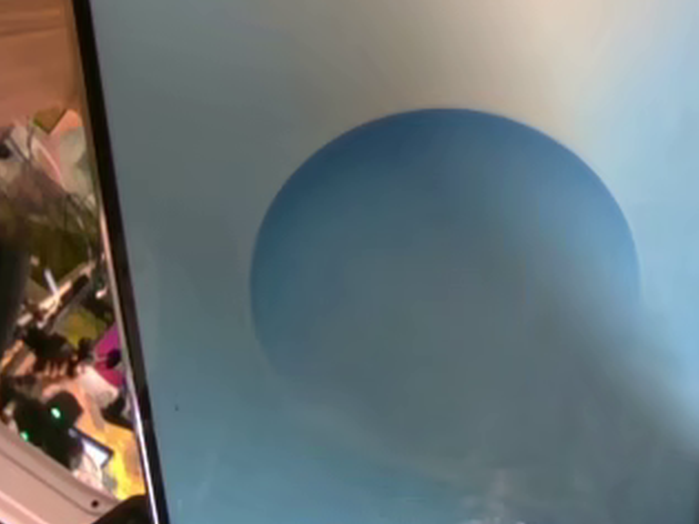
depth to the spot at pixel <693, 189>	6.9 centimetres
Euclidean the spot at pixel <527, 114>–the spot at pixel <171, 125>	3.5 centimetres
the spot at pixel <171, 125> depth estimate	7.3 centimetres
